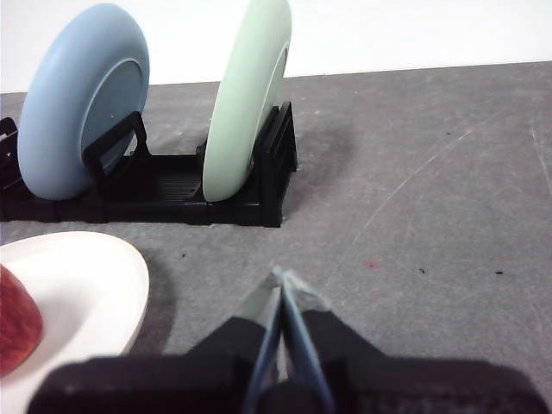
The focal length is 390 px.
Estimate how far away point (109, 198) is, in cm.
39.2
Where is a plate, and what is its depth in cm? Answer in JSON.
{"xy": [90, 81], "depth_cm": 31.9}
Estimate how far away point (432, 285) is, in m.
0.280
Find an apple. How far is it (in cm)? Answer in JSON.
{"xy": [20, 314], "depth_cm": 24.2}
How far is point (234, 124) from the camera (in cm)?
27.5
